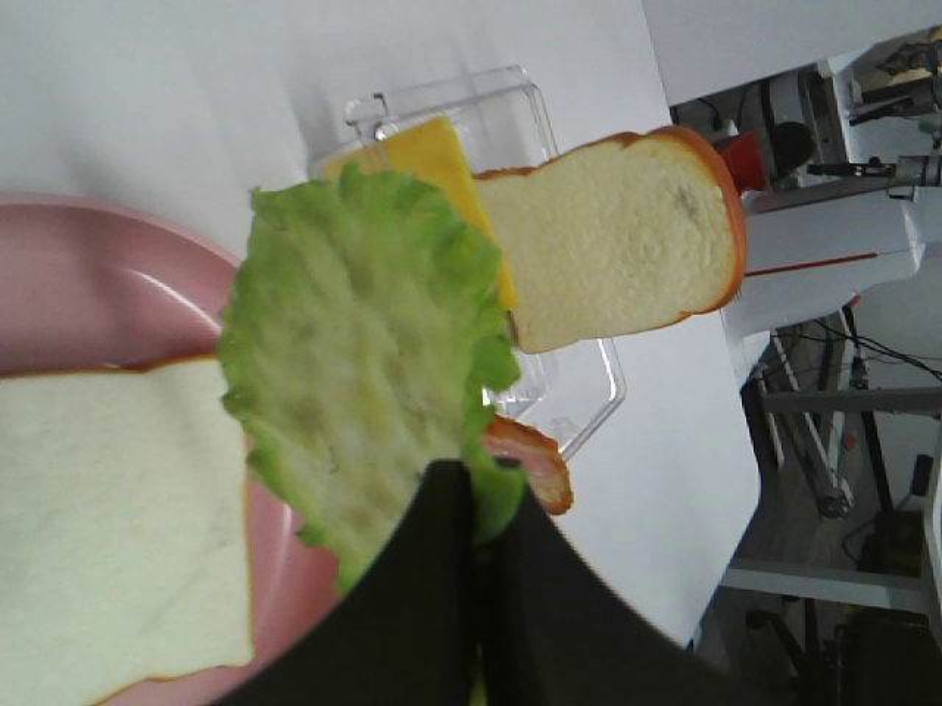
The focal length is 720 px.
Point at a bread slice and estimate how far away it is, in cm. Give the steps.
Pixel: (623, 234)
Edge pixels: (509, 264), (740, 204)
Size in the image = sqrt((740 - 509)^2 + (264 - 204)^2) = 239 px
Real size: about 12.2 cm
Depth = focal length * real size / size in the image = 720 * 12.2 / 239 = 36.8 cm
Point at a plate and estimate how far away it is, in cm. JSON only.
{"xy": [106, 286], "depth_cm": 24.3}
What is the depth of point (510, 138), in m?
0.445
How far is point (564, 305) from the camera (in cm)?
39.5
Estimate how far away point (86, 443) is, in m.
0.219
